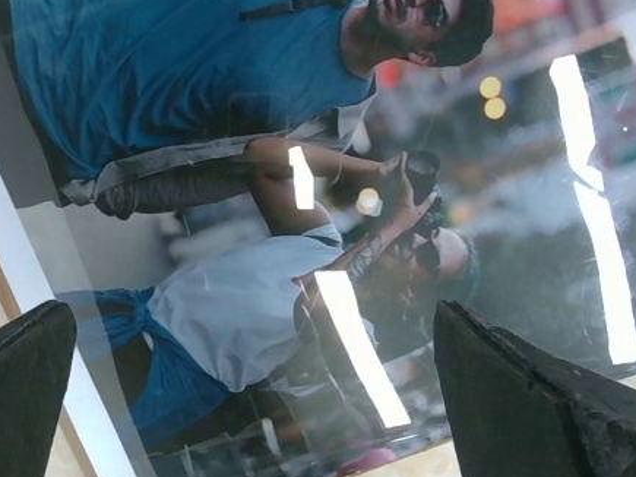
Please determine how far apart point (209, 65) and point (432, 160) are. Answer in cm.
about 9.9 centimeters
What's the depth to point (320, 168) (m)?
about 0.263 meters
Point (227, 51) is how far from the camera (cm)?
about 25.0 centimeters
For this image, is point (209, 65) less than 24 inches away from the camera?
yes
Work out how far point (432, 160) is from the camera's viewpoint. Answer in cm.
about 26.8 centimeters
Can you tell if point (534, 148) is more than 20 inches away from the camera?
no
